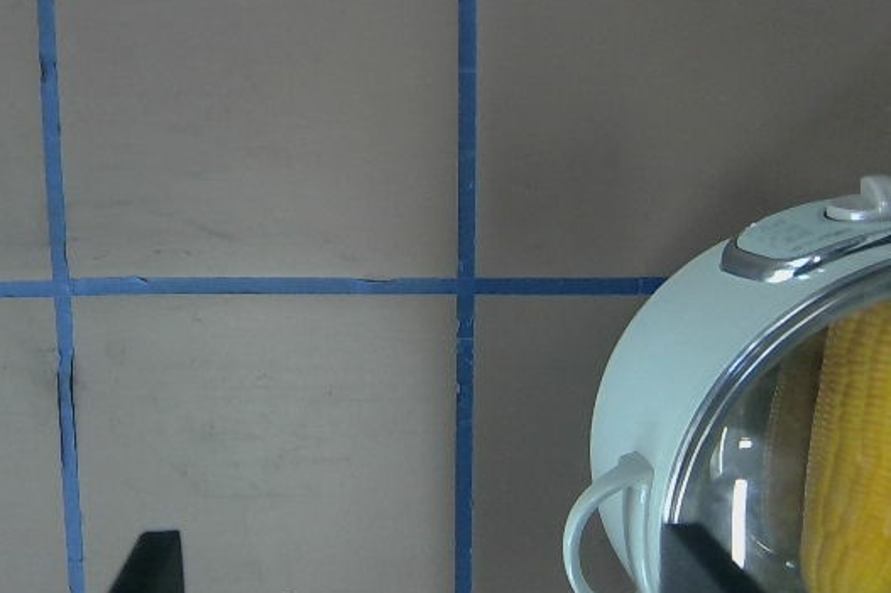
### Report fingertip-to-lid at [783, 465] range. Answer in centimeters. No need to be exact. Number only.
32

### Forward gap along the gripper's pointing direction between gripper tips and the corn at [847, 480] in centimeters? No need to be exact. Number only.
19

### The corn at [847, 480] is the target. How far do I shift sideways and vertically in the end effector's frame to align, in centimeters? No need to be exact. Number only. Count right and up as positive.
(21, -6)

